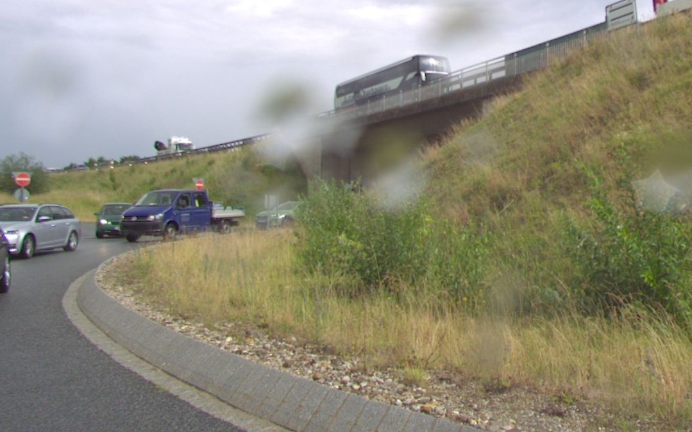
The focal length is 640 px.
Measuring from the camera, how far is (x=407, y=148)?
4751 centimetres

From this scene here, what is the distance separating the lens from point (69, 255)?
19.6m

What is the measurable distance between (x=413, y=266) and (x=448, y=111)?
2496 centimetres

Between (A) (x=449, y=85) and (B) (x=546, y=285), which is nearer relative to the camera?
(B) (x=546, y=285)

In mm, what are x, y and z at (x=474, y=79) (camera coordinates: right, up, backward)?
(6204, 6409, -29997)

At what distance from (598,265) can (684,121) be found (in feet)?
18.1

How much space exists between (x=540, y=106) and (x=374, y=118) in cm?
2296

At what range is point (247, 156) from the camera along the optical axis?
2160 inches

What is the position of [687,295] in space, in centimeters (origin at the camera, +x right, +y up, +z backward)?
(368, -85, -650)

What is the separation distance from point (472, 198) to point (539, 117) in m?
4.62

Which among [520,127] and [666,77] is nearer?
[666,77]

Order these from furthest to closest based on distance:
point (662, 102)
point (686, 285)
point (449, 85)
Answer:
point (449, 85) → point (662, 102) → point (686, 285)

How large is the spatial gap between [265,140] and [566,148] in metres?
48.8

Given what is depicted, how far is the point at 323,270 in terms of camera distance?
939 centimetres

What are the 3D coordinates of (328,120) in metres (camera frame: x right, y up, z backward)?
(-1.19, 6.79, -46.98)

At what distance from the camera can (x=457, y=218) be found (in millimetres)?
12025

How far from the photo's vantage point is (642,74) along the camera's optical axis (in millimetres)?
13890

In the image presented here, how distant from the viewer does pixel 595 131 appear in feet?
41.3

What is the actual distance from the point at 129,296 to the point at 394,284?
11.0 feet

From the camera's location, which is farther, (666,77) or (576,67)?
(576,67)

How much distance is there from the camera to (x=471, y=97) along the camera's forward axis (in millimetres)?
29496

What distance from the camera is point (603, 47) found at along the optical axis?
702 inches

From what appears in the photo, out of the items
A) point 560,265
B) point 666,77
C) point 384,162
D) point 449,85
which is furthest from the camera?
point 384,162
